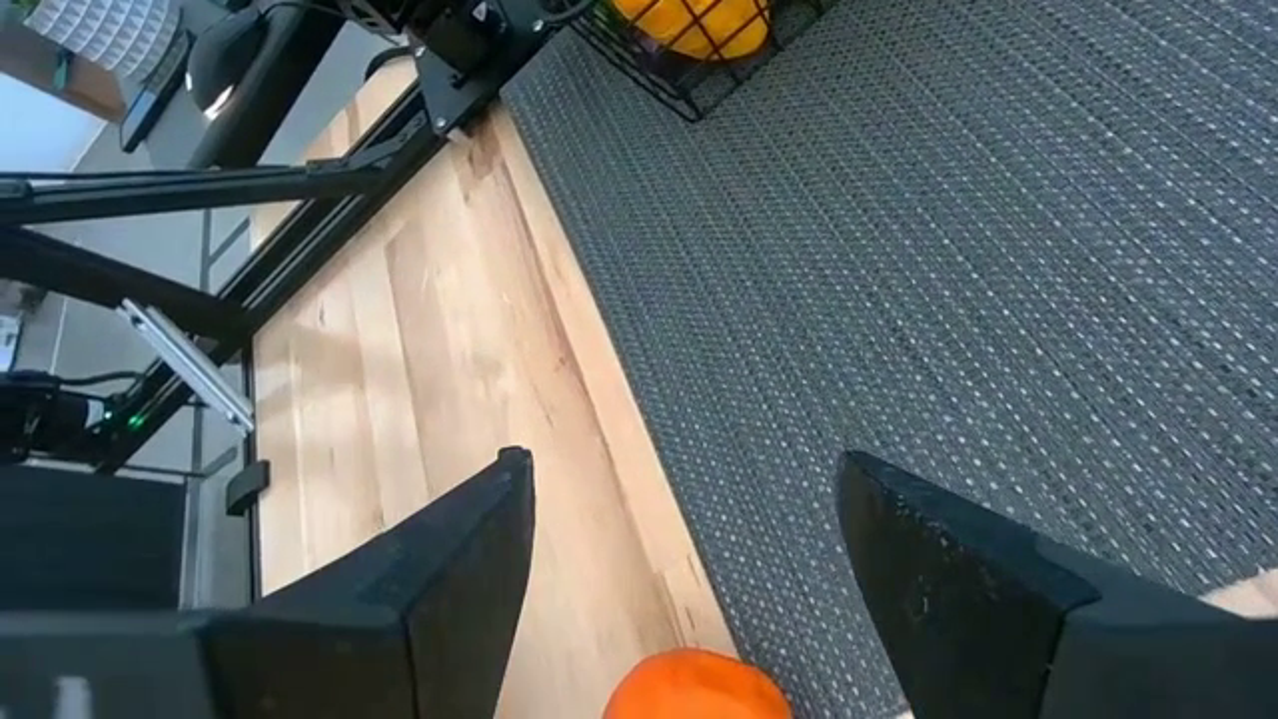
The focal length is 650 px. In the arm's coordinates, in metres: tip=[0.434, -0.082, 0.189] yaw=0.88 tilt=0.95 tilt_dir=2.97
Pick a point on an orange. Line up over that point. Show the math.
Orange: at (689, 682)
Spot straight below the gripper: (934, 576)
Gap right in the picture ~ -0.079 m
Gap up in the picture ~ -0.037 m
Picture right, in the arm's axes = (cos(yaw), sin(yaw)) = (cos(0.88), sin(0.88)) = (0.637, 0.771)
Picture up, in the arm's axes = (-sin(yaw), cos(yaw)) = (-0.771, 0.637)
Move = gap right * picture right + gap up * picture up = -0.079 * (0.637, 0.771) + (-0.037) * (-0.771, 0.637) = (-0.022, -0.084) m
Target = tip + move = (0.434, -0.082) + (-0.022, -0.084) = (0.412, -0.166) m
Length of the move = sqrt((-0.022)**2 + (-0.084)**2) = 0.087 m
Lined up before moving (within 0.02 m)? 0.087 >= 0.02, so no
